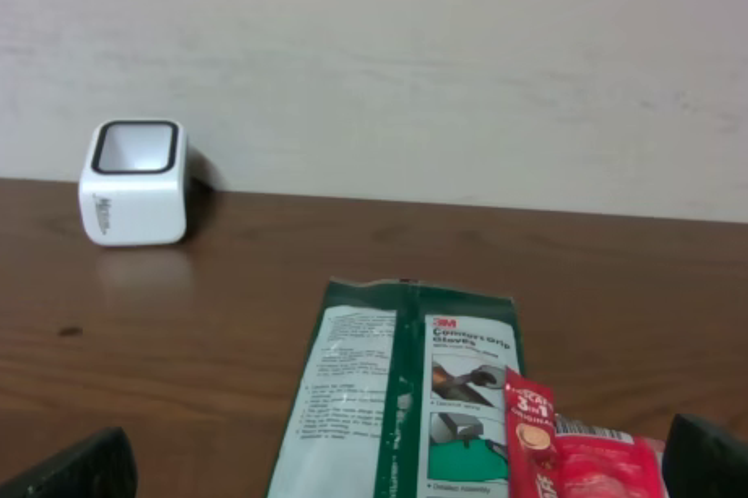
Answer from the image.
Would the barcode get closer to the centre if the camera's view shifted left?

No

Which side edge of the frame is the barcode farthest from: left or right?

Left

